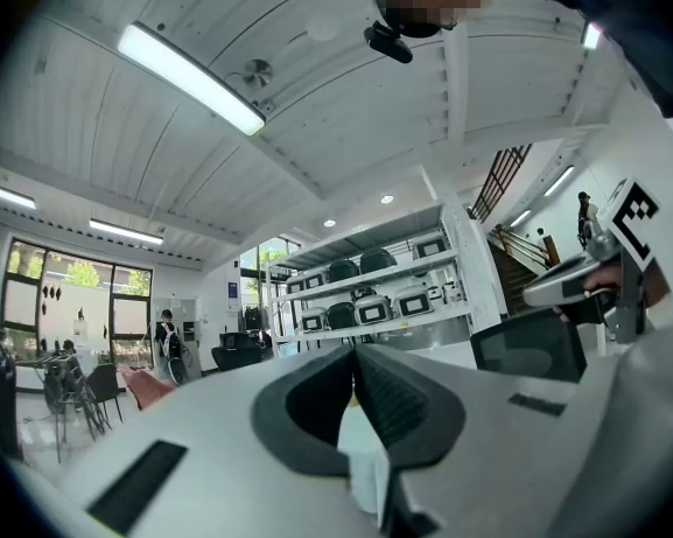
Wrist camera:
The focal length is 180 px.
Operator: Report the depth value at point (193, 313). Roughly is fine.
Robot: Roughly 3.4 meters from the viewpoint.
Operator: does point (232, 242) sit further than 6.3 meters away from the lens
Return a boolean.
Robot: False
Operator: Can you tell how far point (442, 329) is from the camera? Roughly is fine.
Robot: Estimated at 3.7 meters.
